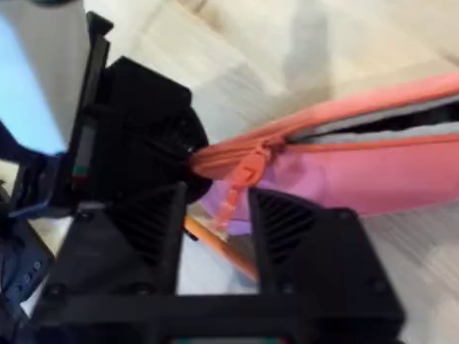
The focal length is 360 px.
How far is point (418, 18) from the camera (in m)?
0.282
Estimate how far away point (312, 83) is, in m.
0.307
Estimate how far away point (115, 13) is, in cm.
38.6
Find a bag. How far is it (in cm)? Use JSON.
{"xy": [401, 147], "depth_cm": 19.1}
